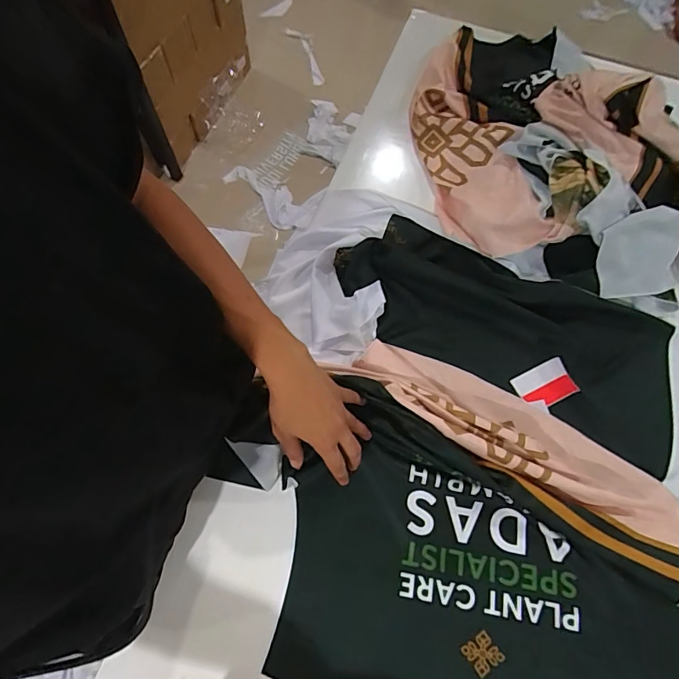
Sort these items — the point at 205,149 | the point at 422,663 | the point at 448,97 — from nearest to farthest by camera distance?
the point at 422,663 → the point at 448,97 → the point at 205,149

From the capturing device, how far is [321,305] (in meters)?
0.605

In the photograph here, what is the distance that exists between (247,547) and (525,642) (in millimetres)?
323

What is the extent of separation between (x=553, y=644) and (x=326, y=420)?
35.8cm

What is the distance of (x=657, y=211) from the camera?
2.089ft

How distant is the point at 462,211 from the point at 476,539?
1.447 feet

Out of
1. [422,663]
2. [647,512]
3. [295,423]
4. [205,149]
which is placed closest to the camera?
[295,423]

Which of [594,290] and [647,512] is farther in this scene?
[594,290]

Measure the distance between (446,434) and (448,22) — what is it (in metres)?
0.790

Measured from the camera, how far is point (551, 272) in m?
0.654

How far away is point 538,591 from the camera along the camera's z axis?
0.517m

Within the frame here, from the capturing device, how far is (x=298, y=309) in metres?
0.607

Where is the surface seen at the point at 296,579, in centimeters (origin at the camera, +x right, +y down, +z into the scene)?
(-5.1, 27.5, 50.8)

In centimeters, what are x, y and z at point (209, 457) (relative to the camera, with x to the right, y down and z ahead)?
(-14.0, 12.6, 46.6)

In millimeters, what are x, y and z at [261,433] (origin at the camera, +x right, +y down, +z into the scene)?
(-96, 114, 531)

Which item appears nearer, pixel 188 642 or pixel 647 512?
pixel 188 642

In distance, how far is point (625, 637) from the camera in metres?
0.503

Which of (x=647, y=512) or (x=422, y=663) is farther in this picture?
(x=647, y=512)

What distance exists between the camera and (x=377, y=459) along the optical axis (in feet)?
1.798

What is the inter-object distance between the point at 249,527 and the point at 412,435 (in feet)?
0.734

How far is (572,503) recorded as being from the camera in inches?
20.59

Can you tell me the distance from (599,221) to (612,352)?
0.608 ft

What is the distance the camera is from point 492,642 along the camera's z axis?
496 mm
